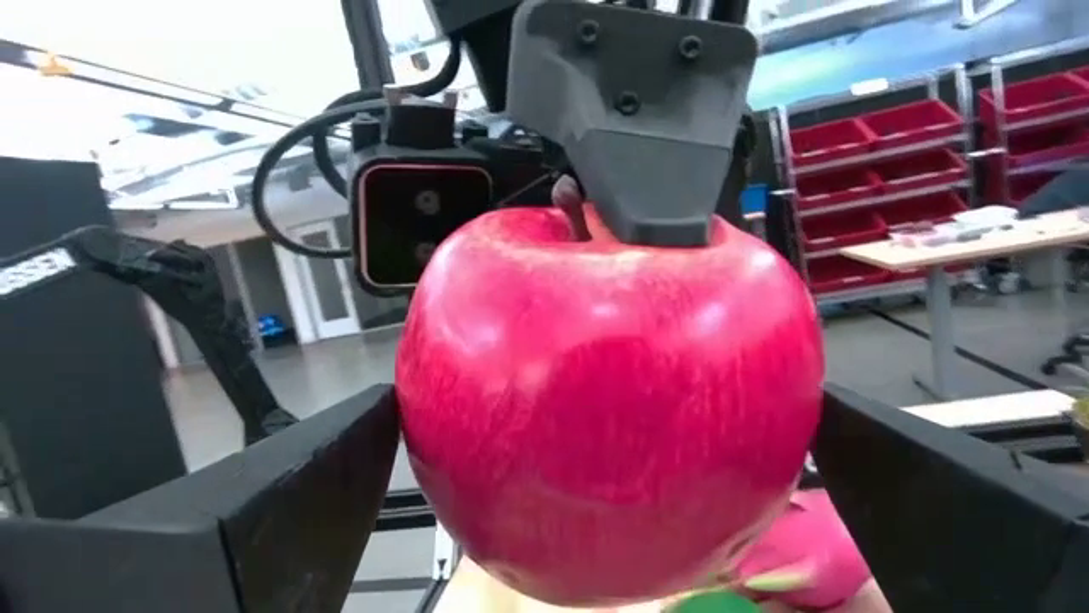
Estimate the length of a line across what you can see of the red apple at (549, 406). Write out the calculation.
True size ~ 6.9 cm
Edge pixels: (400, 406), (819, 406)
Size in the image = 819 - 400 = 419 px
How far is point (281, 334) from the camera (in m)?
5.117
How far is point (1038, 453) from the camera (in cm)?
54.9
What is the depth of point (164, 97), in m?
4.110
